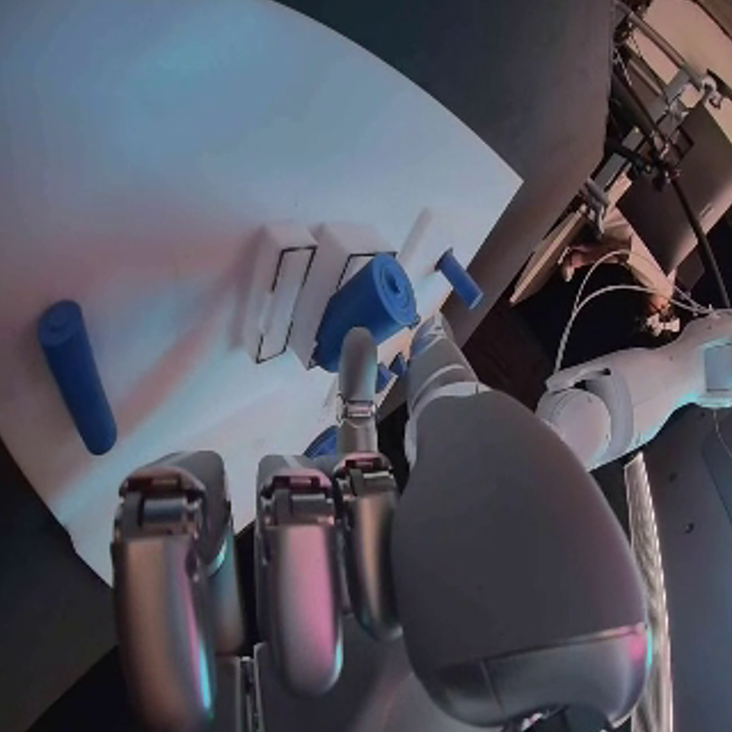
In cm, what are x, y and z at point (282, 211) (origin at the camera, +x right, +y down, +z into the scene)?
(-3.3, -4.8, 11.6)

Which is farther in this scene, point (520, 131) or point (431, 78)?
point (520, 131)

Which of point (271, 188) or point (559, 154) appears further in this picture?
point (559, 154)

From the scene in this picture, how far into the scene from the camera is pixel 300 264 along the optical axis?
4.89 inches

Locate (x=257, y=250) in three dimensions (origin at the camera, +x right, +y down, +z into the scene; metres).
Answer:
(-0.043, -0.037, 0.119)

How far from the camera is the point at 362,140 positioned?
11.8 cm

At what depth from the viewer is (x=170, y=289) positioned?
99mm

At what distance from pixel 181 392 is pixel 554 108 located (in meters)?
0.324

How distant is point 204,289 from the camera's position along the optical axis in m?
0.111

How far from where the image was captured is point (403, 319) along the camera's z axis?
146mm

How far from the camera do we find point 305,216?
0.126 meters

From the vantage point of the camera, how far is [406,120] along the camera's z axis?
0.124 m

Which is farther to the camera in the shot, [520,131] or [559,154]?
[559,154]

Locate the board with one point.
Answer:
(142, 131)

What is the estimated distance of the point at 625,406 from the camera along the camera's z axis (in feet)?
0.888

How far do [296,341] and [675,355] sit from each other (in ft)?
1.509

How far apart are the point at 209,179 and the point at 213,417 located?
110 millimetres

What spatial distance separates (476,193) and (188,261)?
7.98 inches
